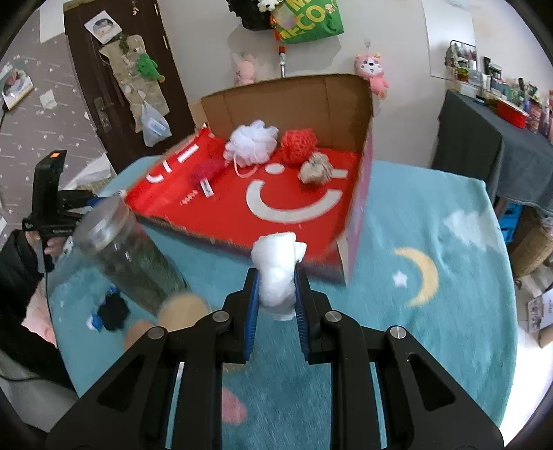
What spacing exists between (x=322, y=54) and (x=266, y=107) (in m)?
0.902

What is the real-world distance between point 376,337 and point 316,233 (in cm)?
16.5

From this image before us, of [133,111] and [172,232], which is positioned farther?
[133,111]

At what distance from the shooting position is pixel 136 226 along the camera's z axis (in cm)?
14.4

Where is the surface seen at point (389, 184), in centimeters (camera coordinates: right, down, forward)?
(16.3, -5.2, 27.0)

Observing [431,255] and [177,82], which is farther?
[177,82]

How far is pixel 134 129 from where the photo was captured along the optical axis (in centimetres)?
115.0

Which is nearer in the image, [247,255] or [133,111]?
[247,255]

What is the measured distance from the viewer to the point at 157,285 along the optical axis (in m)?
0.159

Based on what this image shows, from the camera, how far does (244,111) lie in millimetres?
379

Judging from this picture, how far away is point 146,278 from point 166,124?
1425 millimetres

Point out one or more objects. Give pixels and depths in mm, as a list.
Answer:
- white cotton wad [276, 273]: 109 mm

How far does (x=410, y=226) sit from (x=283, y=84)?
29.2 centimetres

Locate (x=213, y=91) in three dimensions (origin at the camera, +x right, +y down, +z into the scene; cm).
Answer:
(-45.2, -96.1, 133.4)

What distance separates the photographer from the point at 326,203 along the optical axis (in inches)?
10.29

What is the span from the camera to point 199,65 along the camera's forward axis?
120.7 cm

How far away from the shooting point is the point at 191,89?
139.5 cm

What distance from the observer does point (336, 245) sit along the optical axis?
135 millimetres
